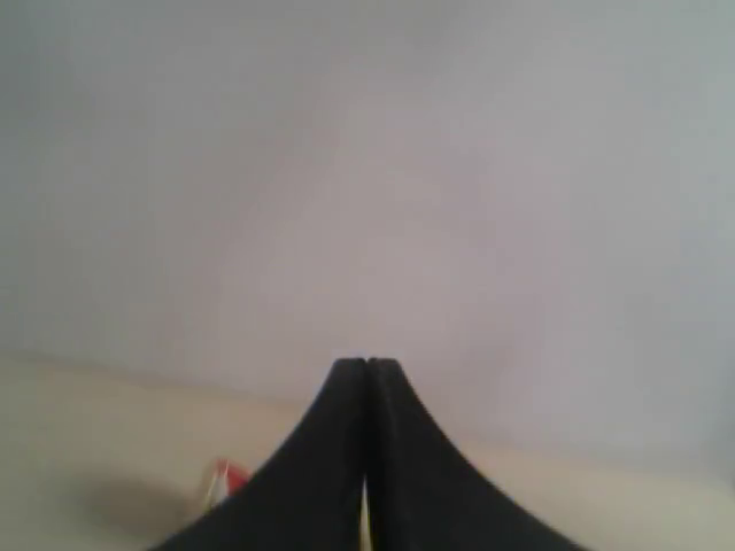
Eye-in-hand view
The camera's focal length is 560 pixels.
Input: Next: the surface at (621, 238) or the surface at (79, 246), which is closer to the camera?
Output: the surface at (79, 246)
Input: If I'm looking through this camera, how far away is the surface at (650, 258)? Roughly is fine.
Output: 70 cm
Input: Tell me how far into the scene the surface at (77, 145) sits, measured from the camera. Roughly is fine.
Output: 55 cm
